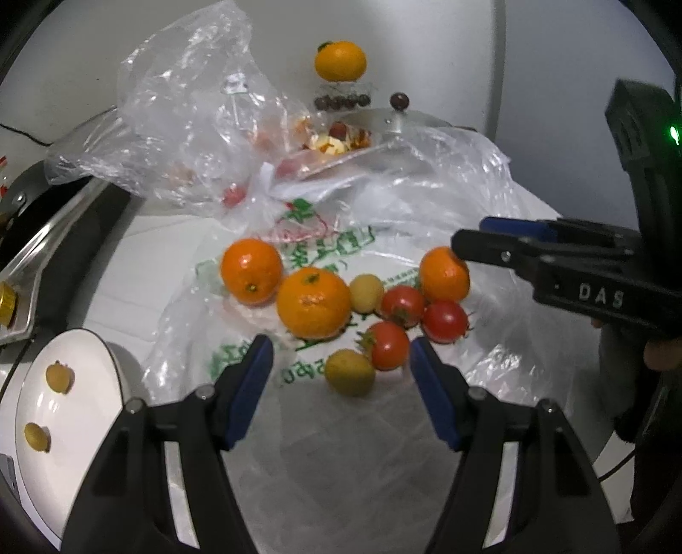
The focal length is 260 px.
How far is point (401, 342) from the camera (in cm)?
13.4
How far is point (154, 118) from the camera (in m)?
0.183
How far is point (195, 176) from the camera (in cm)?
25.3
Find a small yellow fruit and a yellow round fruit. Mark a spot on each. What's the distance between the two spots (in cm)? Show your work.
Small yellow fruit: pixel (349, 372), depth: about 12.4 cm
Yellow round fruit: pixel (342, 60), depth: about 34.4 cm
Gap across the image: about 42.5 cm
Depth gap = 34.4 - 12.4 = 22.0 cm
Straight-line distance = sqrt(gap across the image^2 + depth gap^2) = sqrt(42.5^2 + 22.0^2) = 47.9 cm
